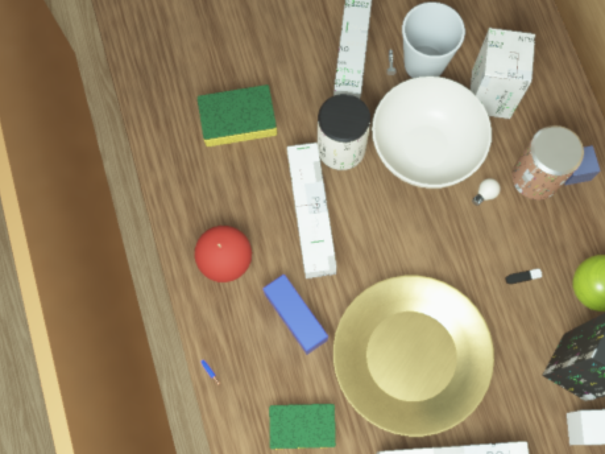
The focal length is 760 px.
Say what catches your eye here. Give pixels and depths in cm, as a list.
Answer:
- bulb (487, 190): 111.1 cm
- cup (430, 38): 119.3 cm
- plate (413, 355): 106.4 cm
- block (295, 314): 104.5 cm

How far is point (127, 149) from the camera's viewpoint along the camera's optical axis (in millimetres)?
1830

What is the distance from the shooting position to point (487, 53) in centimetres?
107.3

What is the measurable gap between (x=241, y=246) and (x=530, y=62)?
48.1 cm

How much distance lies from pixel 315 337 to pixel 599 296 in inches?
15.57

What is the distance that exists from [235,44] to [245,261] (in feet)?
1.231

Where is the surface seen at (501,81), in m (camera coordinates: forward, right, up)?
(1.072, 0.282, 0.206)

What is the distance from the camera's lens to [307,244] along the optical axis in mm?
1082

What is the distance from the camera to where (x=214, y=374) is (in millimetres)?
1059

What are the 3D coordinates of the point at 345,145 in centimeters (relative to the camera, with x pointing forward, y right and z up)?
(106.2, 6.1, 11.3)

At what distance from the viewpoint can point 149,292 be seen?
1726 millimetres

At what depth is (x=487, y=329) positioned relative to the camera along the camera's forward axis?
1.053m

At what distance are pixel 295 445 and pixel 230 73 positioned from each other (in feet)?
1.901

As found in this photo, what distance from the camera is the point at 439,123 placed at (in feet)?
3.831

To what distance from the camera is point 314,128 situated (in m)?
1.174
